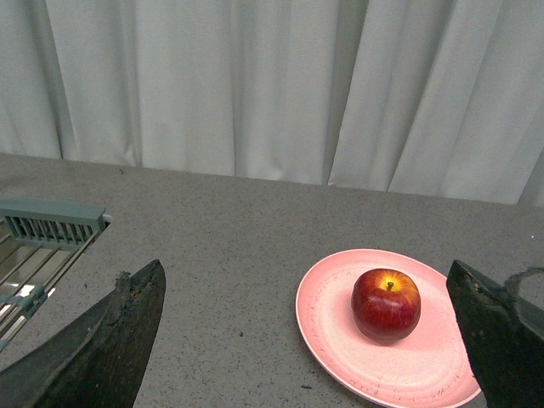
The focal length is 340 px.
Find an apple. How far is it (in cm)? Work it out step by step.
Location: (386, 299)
Edge pixels: (385, 269), (385, 343)
Span in the image = 343 - 269 = 74 px
Real span ≈ 8.4 cm
Depth = focal length * real span / span in the image = 340 * 8.4 / 74 = 38.6 cm
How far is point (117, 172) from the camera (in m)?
0.74
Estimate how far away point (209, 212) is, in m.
0.62
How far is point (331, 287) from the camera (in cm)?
46.6
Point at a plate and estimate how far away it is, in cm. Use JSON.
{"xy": [422, 371], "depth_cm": 37.4}
